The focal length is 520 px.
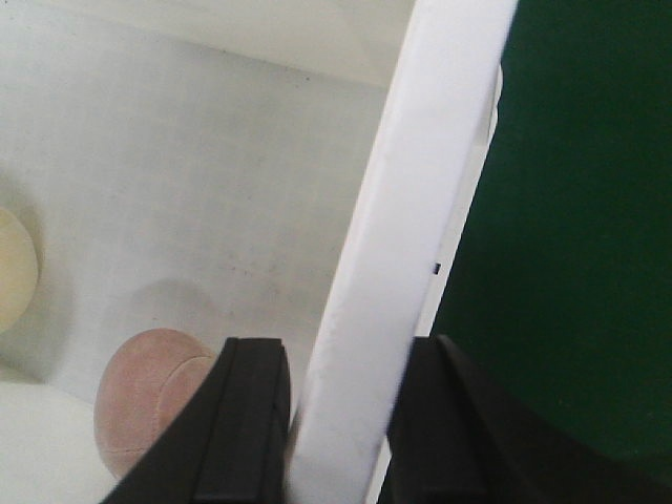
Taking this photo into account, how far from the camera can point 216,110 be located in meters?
0.340

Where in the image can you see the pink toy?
(146, 399)

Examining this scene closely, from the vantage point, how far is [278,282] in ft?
1.072

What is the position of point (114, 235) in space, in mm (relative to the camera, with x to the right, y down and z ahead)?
(-151, 0, 357)

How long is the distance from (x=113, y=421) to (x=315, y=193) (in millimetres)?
165

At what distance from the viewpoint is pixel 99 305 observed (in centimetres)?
35.8

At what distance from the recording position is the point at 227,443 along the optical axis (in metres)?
0.081

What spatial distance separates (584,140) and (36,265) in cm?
35.9

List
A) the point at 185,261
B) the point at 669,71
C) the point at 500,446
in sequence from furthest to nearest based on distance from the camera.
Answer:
the point at 185,261 > the point at 669,71 > the point at 500,446

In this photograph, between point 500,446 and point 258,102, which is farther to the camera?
point 258,102

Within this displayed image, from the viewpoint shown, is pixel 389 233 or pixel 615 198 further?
pixel 615 198

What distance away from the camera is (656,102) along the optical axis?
285 mm

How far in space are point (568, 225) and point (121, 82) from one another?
0.991ft

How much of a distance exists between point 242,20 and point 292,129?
0.080 m

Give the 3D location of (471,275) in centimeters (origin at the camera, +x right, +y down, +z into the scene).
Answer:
(8.0, 2.4, 30.6)

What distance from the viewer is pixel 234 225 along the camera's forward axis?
0.336m

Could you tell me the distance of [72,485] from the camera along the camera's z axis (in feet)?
0.877

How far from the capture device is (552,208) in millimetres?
296
